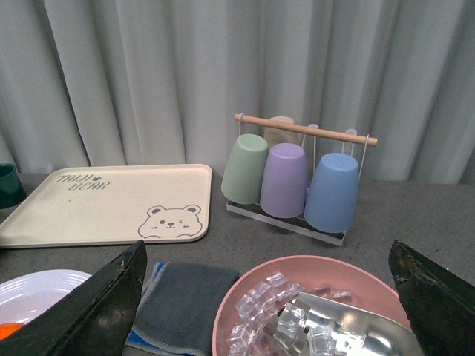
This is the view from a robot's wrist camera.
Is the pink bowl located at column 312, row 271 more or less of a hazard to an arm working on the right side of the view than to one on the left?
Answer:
more
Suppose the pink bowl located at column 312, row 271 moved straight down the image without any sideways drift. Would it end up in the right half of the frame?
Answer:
yes
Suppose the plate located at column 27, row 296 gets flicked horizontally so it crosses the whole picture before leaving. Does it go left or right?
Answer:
right
